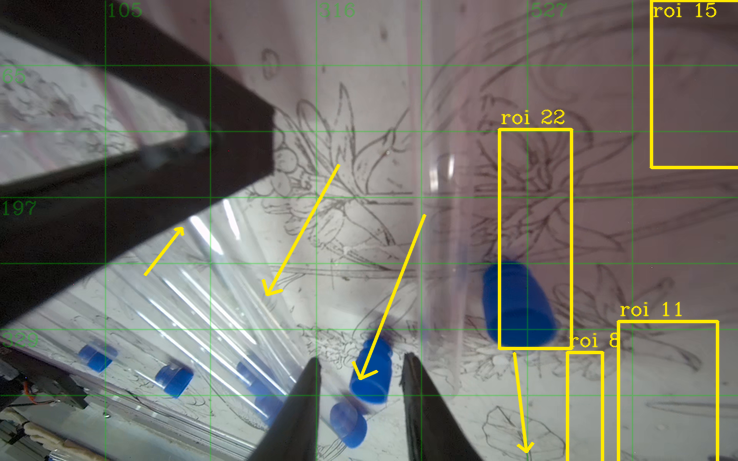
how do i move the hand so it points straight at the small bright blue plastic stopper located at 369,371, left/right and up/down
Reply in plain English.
Needs 0.002 m to the right and 0.000 m up to point at the small bright blue plastic stopper located at 369,371.
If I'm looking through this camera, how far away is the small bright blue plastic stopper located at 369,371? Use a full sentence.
The camera is 0.096 m from the small bright blue plastic stopper located at 369,371.
